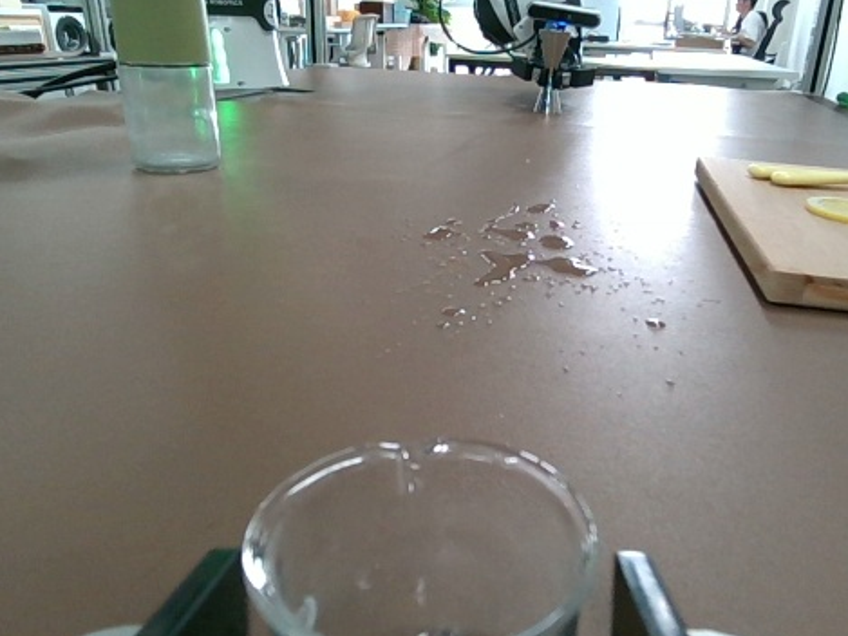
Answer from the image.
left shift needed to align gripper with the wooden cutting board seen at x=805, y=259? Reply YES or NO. NO
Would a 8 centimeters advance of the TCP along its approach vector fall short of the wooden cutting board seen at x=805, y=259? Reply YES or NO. YES
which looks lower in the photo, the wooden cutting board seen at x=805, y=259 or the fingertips the fingertips
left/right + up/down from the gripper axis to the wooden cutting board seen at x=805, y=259 right 17.9 centimeters, up 6.7 centimeters
